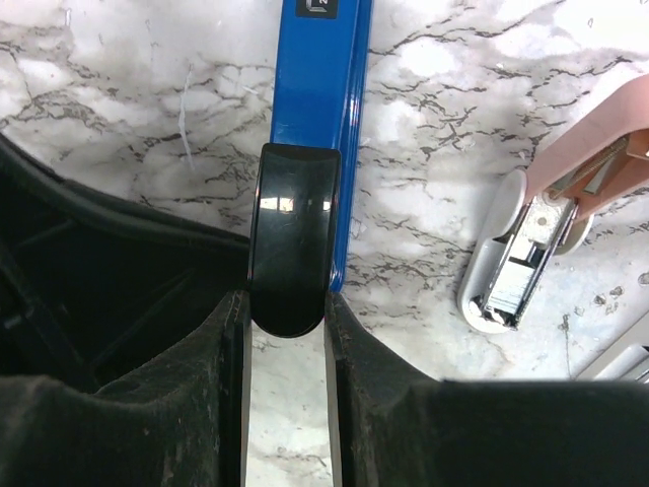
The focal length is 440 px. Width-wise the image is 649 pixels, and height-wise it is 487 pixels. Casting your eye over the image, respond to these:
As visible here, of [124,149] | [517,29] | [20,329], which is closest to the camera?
[20,329]

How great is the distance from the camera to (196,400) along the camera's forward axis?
0.07m

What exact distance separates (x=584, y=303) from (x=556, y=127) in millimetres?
74

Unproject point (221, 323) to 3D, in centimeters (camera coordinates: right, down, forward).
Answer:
(-2.6, 2.0, 11.0)

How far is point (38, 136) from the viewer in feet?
0.62

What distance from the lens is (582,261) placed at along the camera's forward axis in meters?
0.18

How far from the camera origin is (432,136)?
0.582 feet

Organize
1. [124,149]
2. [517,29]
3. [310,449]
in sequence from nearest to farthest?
[517,29]
[124,149]
[310,449]

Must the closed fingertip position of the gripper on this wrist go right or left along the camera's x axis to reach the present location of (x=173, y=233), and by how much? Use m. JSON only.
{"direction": "left", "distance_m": 0.036}

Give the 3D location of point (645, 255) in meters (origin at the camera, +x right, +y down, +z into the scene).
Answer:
(0.129, 0.005, 0.181)

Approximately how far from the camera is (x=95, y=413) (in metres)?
0.04

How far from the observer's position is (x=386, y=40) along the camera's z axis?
171 millimetres

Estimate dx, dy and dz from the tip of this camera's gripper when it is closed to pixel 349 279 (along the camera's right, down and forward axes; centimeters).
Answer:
(2.2, -0.4, 4.3)

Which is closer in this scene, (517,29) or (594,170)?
(594,170)

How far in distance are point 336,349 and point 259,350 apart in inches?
4.61

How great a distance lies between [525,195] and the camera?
6.13 inches

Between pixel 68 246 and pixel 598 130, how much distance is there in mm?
146

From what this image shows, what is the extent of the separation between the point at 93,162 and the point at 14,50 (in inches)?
2.26

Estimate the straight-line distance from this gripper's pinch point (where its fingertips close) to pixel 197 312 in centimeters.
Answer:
3.4

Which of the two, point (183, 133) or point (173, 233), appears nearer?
point (173, 233)

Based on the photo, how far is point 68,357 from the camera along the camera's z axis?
113 millimetres

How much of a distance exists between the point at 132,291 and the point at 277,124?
0.07m

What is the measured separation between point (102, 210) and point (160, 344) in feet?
0.16

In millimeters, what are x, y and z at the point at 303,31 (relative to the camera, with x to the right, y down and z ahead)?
(-6, -64, 134)

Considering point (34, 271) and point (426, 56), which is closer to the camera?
point (34, 271)

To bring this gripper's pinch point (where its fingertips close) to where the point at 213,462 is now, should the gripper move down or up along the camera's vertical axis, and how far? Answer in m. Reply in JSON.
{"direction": "down", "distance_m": 0.020}

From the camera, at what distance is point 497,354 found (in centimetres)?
19.5
